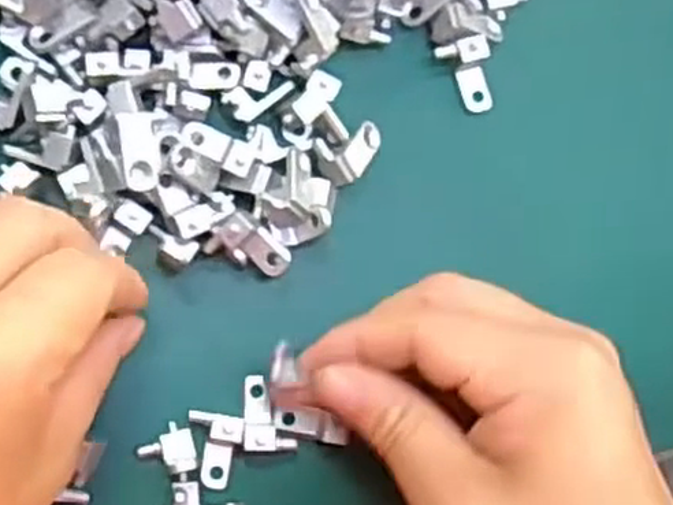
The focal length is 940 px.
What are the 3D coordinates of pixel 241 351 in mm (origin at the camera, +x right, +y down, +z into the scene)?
(-31, 32, 302)

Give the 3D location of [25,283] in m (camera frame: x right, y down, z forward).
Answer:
(-0.076, 0.008, 0.222)

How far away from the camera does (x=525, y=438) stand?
235 mm

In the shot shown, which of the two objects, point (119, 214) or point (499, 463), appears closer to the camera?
point (499, 463)

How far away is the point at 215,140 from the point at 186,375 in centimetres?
7.5

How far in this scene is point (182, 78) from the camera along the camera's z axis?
29.2cm

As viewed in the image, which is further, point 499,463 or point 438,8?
point 438,8

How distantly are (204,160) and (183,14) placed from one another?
0.044 metres

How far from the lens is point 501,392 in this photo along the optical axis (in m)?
0.239

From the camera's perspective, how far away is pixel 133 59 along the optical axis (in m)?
0.293

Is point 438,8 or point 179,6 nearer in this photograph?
point 179,6

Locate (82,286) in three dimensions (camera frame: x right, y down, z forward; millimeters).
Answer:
(-63, 8, 226)

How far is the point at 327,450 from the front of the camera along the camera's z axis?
297 mm

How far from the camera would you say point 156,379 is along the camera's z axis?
29.1 centimetres

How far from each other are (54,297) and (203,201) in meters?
0.082

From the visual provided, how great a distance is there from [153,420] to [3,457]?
0.262 ft

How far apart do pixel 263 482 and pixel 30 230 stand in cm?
11.0

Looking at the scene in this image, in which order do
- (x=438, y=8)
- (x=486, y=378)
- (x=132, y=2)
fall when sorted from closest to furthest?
1. (x=486, y=378)
2. (x=132, y=2)
3. (x=438, y=8)

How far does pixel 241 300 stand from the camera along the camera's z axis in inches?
11.90

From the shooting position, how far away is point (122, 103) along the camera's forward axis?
282 mm

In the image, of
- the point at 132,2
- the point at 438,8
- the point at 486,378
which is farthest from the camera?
the point at 438,8

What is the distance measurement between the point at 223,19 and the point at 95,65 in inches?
1.62

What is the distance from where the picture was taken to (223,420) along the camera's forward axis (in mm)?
285
